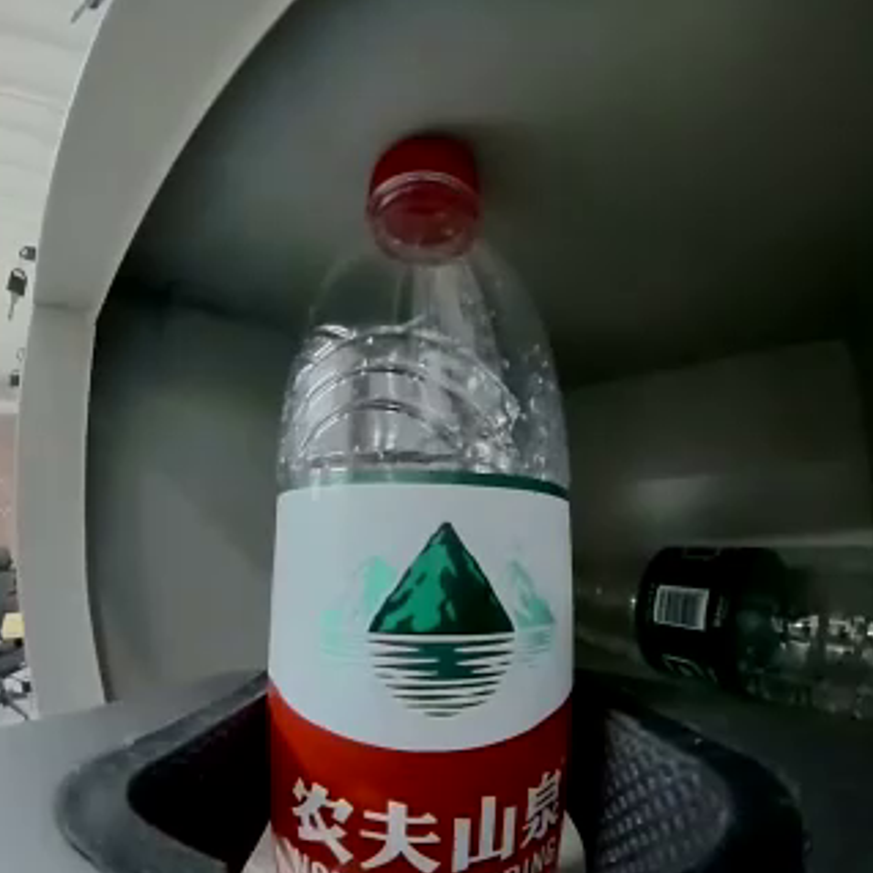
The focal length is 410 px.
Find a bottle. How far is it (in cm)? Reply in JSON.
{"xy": [422, 567], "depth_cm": 7.0}
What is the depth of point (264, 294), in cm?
17.7
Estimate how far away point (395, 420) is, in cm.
7.8
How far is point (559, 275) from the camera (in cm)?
17.4
